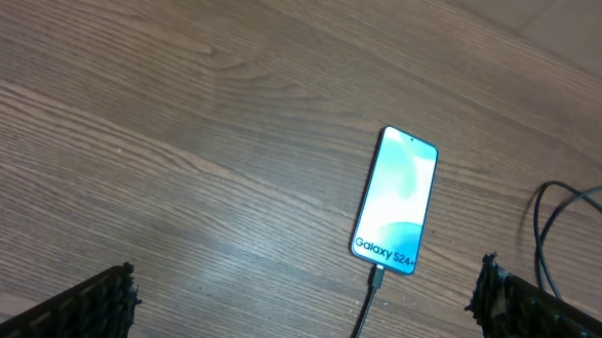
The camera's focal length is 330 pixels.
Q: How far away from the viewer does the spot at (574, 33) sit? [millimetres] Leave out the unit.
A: 501
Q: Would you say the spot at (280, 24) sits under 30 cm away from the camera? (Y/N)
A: N
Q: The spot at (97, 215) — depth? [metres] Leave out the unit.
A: 0.289
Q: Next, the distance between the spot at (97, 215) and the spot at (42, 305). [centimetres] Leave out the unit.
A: 25.6
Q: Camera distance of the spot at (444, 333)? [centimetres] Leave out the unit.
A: 35.0
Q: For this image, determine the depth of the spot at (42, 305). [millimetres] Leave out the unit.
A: 66
